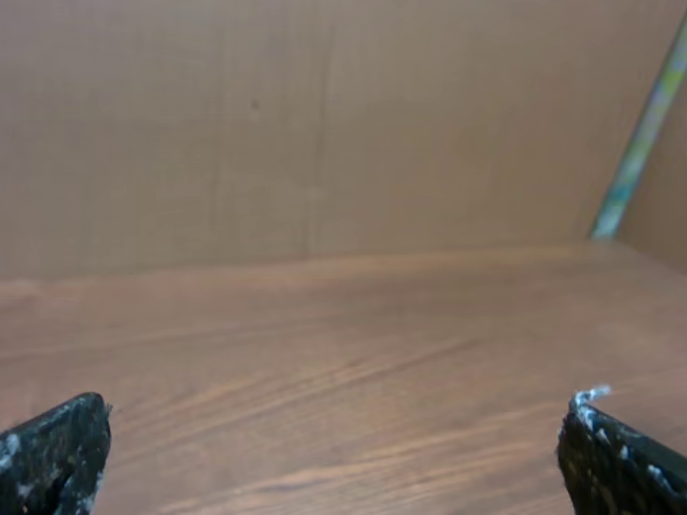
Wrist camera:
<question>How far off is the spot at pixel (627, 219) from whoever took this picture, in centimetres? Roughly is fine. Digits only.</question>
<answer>103</answer>
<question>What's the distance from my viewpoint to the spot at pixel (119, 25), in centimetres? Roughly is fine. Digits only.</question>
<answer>51</answer>
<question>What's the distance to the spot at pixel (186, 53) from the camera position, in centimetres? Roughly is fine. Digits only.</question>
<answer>55</answer>
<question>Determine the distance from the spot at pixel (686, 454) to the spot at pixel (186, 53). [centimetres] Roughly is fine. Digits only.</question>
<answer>70</answer>
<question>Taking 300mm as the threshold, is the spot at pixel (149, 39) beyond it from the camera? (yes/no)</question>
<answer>Yes</answer>
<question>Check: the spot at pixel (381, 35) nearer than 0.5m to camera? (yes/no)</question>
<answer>No</answer>
